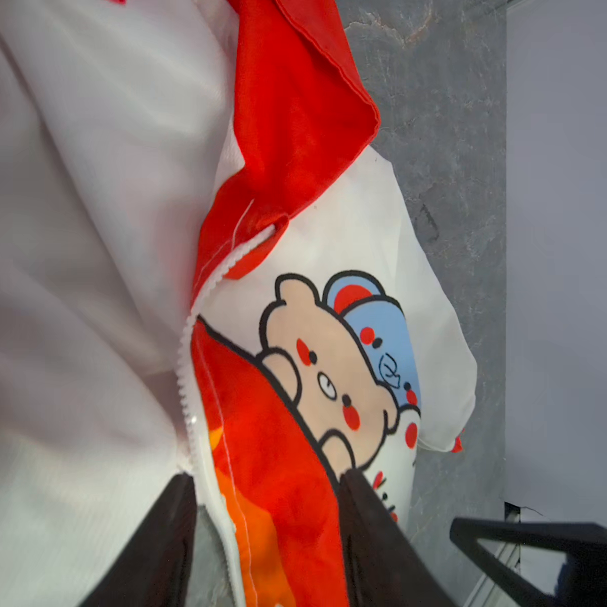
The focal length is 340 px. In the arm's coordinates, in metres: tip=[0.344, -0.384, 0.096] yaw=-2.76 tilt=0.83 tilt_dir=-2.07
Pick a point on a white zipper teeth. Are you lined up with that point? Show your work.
White zipper teeth: at (203, 462)
Going straight down, the gripper lands at: (175, 442)
Offset right in the image ≈ 0.010 m
Offset up in the image ≈ -0.008 m
Image right, in the arm's axes = (cos(yaw), sin(yaw)) = (cos(-2.76), sin(-2.76)) = (-0.928, -0.372)
Image up, in the arm's axes = (-sin(yaw), cos(yaw)) = (0.372, -0.928)
Move = offset right × image right + offset up × image up = 0.010 × (-0.928, -0.372) + (-0.008) × (0.372, -0.928) = (-0.012, 0.004) m
Target = tip + move = (0.344, -0.384) + (-0.012, 0.004) = (0.332, -0.380) m
Distance to move = √((-0.012)² + 0.004²) = 0.013 m
Lined up (within 0.02 m)? 0.013 < 0.02, so yes
